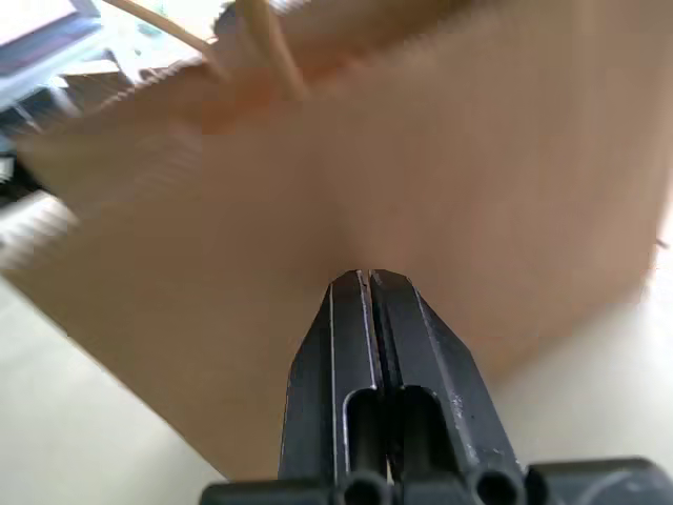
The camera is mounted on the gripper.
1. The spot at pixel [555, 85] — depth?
9.3 centimeters
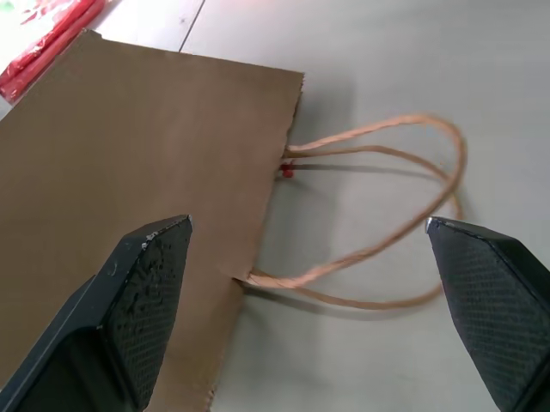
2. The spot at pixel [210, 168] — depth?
18.0 centimeters
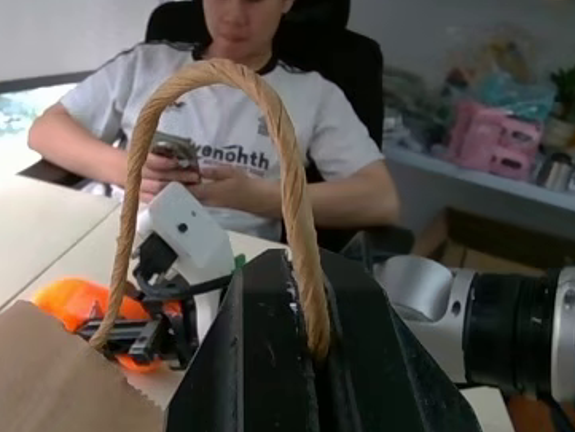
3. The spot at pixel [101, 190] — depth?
101.4 centimeters
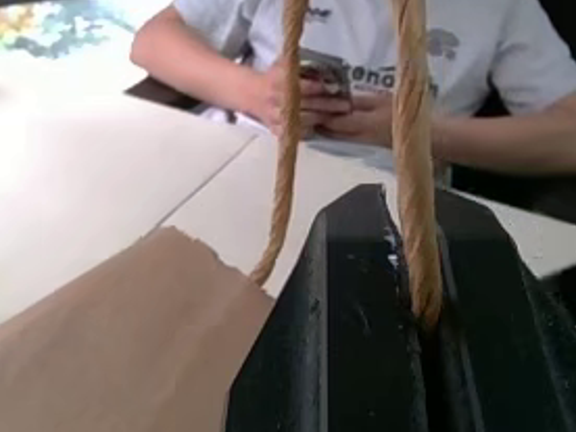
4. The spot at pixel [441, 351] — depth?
6.8 centimeters
